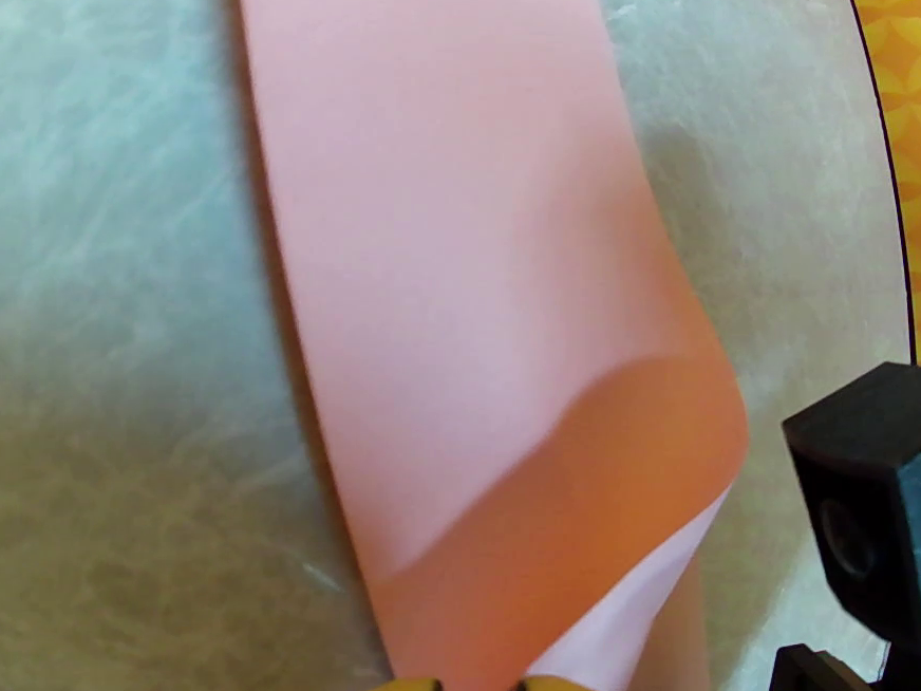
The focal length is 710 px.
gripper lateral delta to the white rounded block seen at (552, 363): Can't see any white rounded block.
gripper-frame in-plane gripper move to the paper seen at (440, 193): Right 0.4cm / up 5.3cm.
